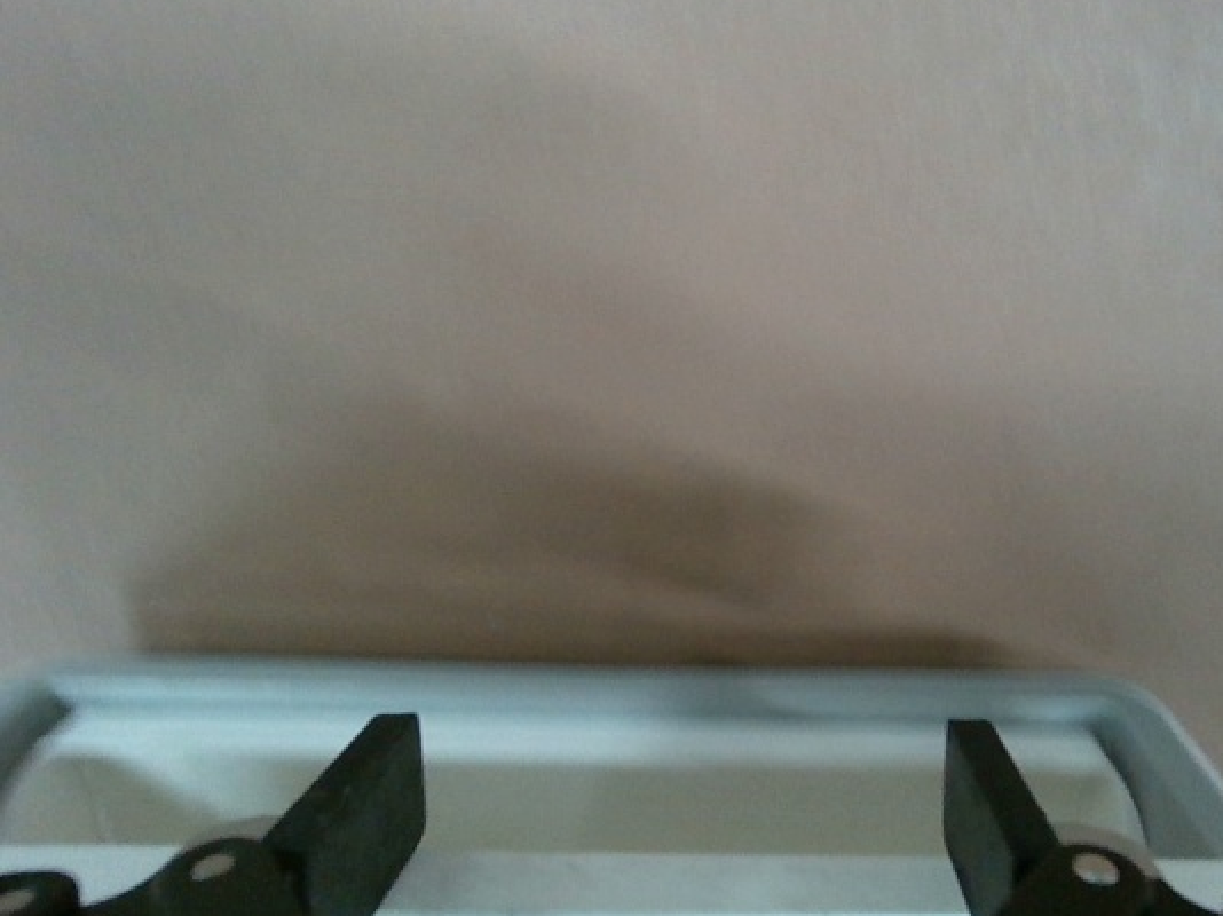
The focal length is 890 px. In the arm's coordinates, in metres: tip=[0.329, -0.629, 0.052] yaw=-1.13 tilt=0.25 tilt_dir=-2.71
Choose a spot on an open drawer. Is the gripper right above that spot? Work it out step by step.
Open drawer: pixel (690, 701)
Spot straight below the gripper: (698, 604)
Offset right in the image ≈ -0.001 m
Offset up in the image ≈ -0.017 m
Image right, in the arm's axes = (cos(yaw), sin(yaw)) = (cos(-1.13), sin(-1.13)) = (0.427, -0.904)
Image up, in the arm's axes = (-sin(yaw), cos(yaw)) = (0.904, 0.427)
Move = offset right · image right + offset up · image up = -0.001 · (0.427, -0.904) + (-0.017) · (0.904, 0.427) = (-0.016, -0.006) m
New position = tip + move = (0.329, -0.629) + (-0.016, -0.006) = (0.313, -0.635) m
Distance to move = √((-0.016)² + (-0.006)²) = 0.017 m
Lined up (within 0.02 m)? 0.017 < 0.02, so yes
